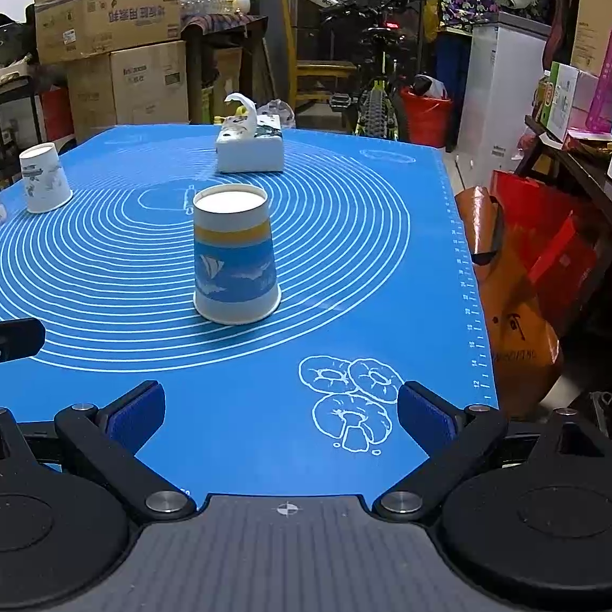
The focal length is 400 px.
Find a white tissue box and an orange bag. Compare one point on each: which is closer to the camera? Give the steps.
White tissue box: at (239, 154), depth ≈ 49.7 cm
Orange bag: at (524, 344), depth ≈ 61.5 cm
Compare the depths: 49.7 < 61.5
Closer: white tissue box
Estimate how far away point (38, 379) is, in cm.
23.4
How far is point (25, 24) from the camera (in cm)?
88.1
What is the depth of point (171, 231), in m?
0.39
